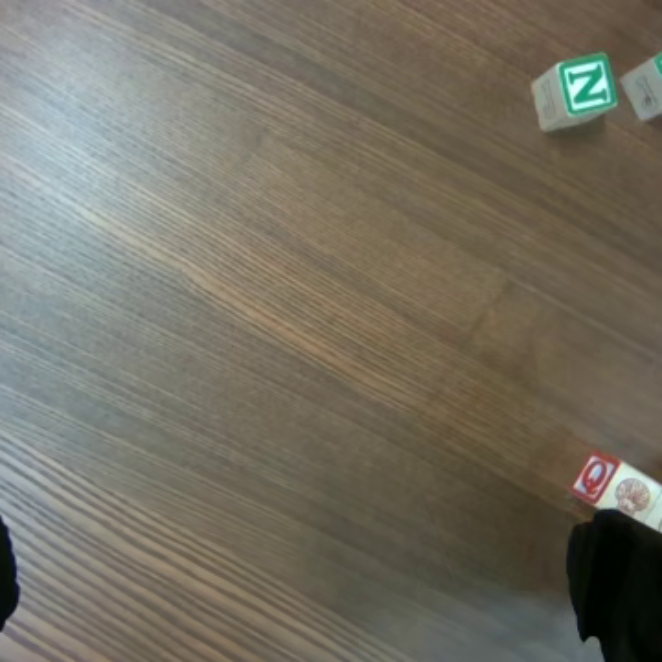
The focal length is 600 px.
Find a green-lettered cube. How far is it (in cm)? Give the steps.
Pixel: (576, 94)
Edges: (567, 60), (581, 121)
Size in the image = √((581 - 567)² + (121 - 60)²) = 63 px
Physical size ≈ 3.3 cm
Depth = focal length · physical size / size in the image = 600 · 3.3 / 63 = 31.4 cm
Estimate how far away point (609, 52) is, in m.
0.353
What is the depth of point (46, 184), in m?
0.328
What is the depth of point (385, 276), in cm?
34.5
